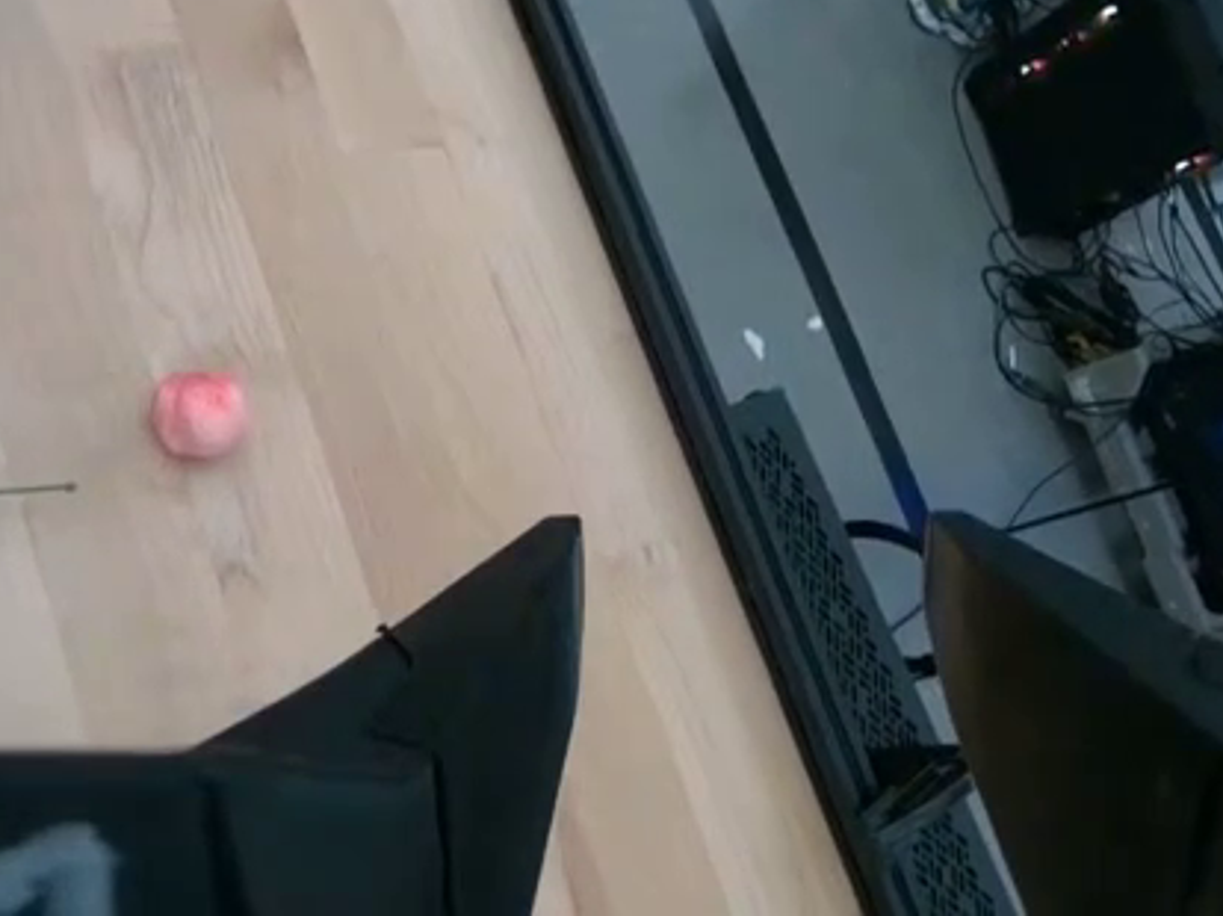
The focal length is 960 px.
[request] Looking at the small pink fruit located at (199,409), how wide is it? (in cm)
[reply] 2.9
